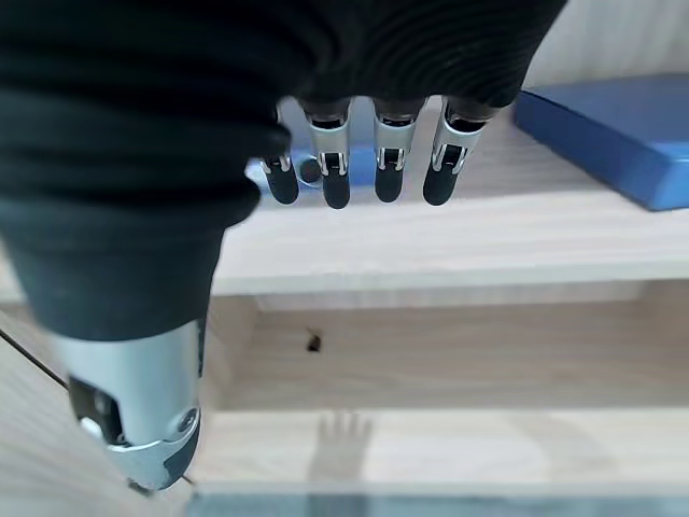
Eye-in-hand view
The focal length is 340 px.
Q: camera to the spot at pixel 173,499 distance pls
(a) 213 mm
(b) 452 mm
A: (b)
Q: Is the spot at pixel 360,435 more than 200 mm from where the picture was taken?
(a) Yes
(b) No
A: (a)
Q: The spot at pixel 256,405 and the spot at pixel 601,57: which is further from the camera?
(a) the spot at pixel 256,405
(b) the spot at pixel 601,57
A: (a)
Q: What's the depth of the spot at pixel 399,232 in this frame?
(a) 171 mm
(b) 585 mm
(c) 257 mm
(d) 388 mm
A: (c)
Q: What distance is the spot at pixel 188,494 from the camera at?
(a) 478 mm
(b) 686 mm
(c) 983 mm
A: (a)
